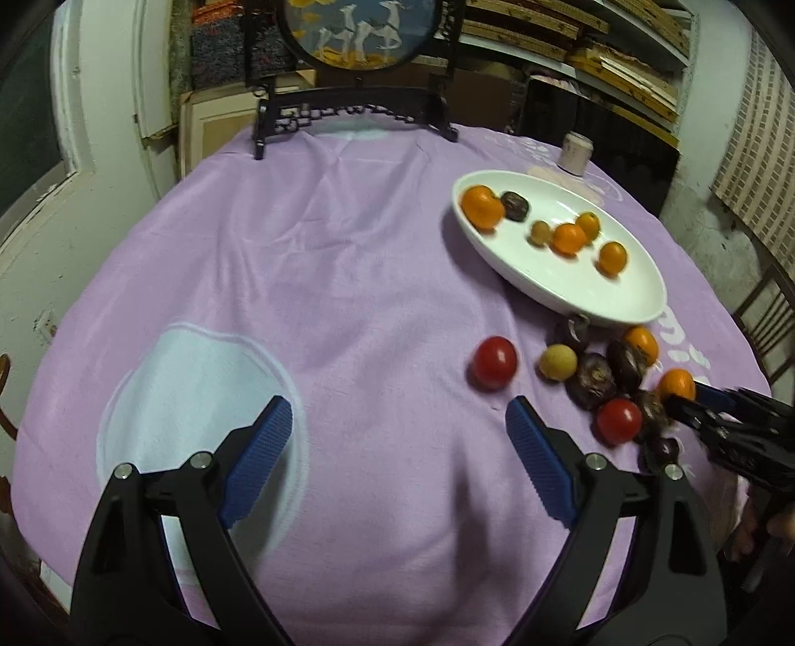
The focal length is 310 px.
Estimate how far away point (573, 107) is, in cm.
90.6
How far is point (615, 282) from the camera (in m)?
0.266
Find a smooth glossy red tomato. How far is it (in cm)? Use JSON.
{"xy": [495, 360], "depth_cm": 16.6}
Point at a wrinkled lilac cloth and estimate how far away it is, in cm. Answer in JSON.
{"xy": [318, 274], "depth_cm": 22.3}
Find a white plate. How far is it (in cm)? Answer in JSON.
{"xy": [567, 285], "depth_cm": 24.8}
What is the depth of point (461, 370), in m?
0.182
